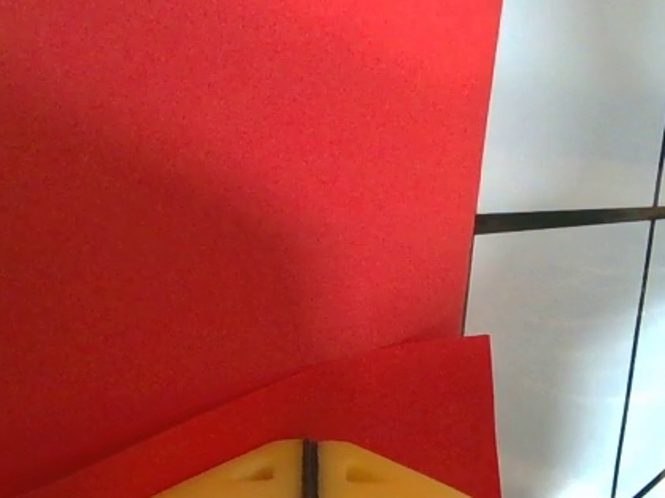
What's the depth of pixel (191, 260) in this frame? Approximately 8 cm
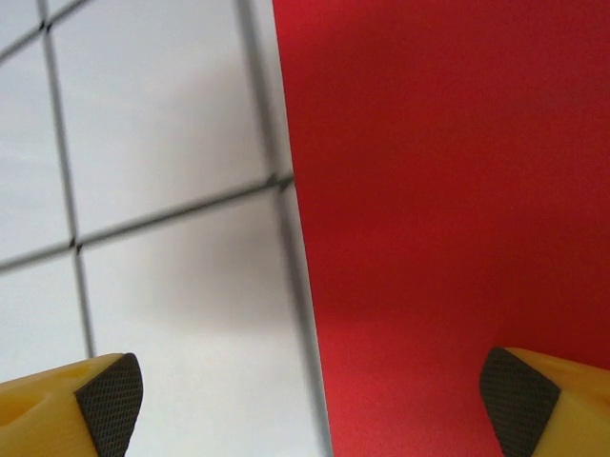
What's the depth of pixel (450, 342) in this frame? Approximately 10 cm
